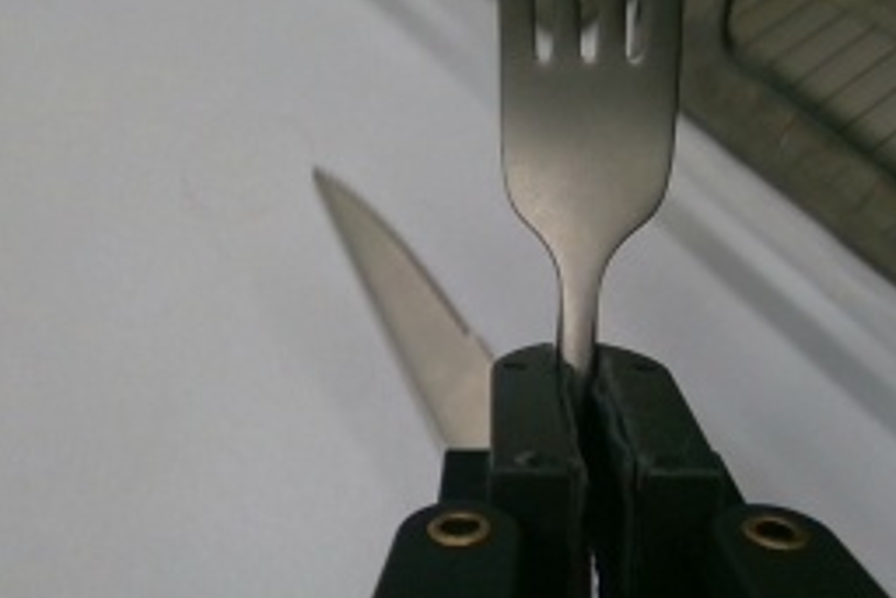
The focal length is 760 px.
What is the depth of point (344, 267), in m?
0.20
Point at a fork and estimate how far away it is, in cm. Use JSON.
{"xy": [586, 96], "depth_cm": 10.2}
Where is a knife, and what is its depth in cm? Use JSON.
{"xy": [442, 354], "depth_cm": 19.0}
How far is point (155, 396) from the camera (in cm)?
19.1
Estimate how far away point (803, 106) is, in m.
0.18
